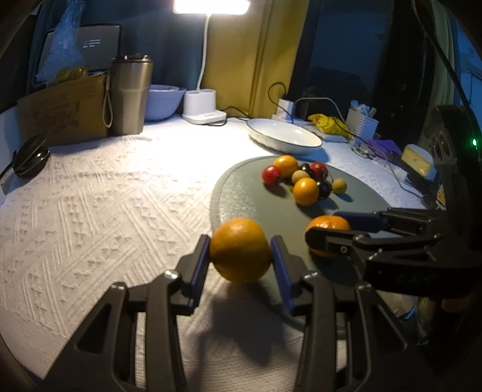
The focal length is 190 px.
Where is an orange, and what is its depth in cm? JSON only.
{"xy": [240, 252], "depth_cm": 9.8}
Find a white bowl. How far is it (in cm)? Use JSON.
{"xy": [290, 144], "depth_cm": 31.7}
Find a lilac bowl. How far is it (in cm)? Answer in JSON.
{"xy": [164, 98], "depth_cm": 34.6}
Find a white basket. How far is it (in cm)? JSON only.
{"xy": [362, 125], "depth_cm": 50.6}
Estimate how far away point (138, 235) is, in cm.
14.3
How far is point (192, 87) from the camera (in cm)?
42.1
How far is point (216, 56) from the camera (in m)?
0.39
